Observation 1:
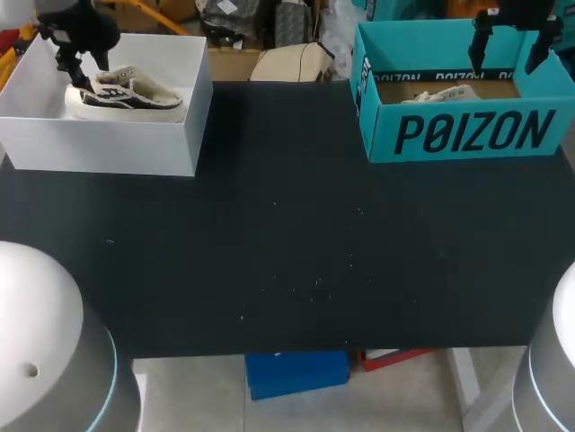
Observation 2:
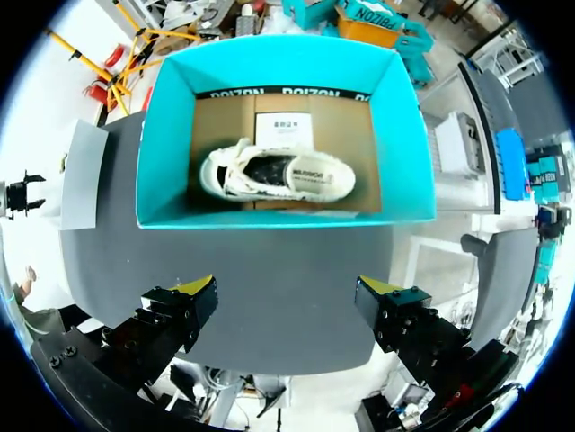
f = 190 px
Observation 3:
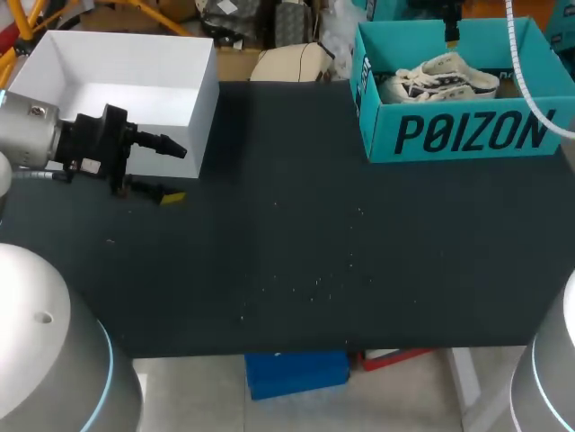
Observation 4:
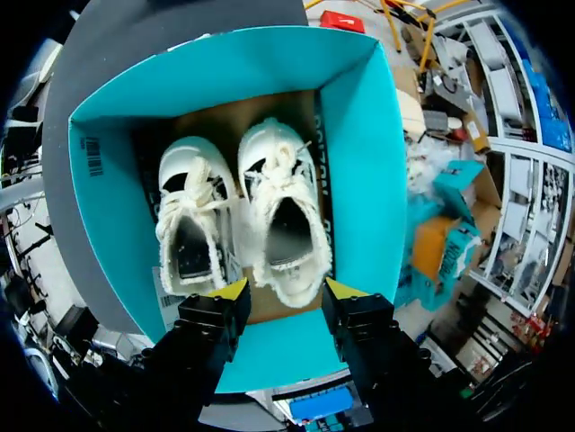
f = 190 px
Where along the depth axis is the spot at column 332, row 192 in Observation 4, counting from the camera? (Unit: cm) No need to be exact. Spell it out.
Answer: twenty-five centimetres
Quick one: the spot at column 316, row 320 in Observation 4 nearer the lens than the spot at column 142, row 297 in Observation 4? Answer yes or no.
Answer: no
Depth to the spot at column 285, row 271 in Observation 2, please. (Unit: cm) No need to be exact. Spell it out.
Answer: thirty-five centimetres
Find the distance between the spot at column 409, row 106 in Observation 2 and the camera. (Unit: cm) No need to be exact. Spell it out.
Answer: twenty-two centimetres
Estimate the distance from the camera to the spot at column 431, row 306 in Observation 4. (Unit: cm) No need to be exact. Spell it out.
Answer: ninety-nine centimetres
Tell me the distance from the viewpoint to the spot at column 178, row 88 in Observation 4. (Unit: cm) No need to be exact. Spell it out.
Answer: thirteen centimetres
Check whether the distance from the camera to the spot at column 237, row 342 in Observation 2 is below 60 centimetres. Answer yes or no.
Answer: yes
